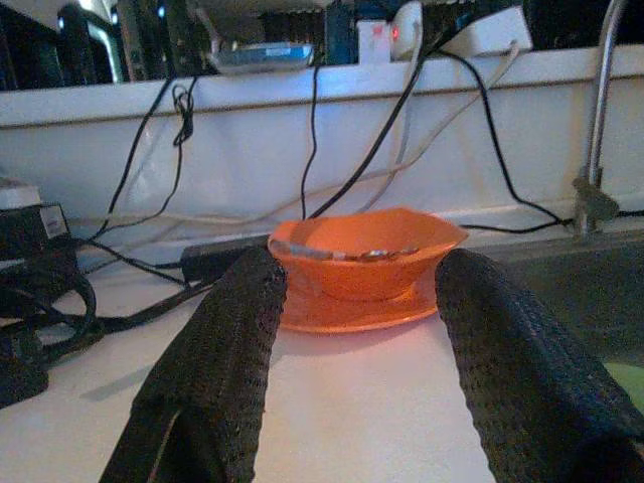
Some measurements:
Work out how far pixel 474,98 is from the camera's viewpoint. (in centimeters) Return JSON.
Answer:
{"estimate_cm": 51.6}
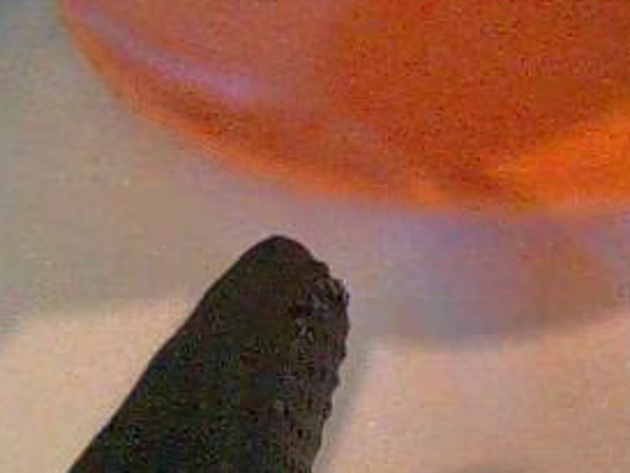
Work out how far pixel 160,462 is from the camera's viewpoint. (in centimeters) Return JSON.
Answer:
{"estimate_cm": 7.0}
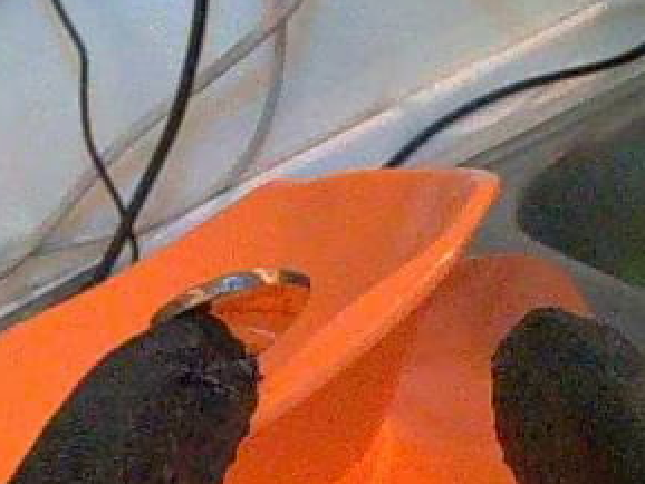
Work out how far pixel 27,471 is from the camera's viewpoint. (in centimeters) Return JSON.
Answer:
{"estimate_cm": 7.4}
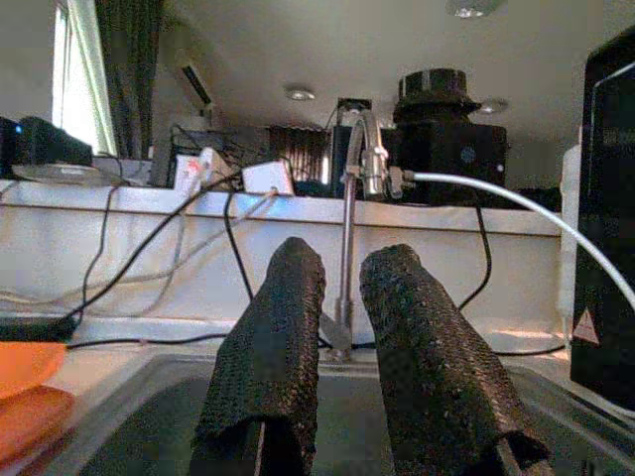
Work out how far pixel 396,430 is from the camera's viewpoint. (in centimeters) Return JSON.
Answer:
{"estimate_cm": 7.3}
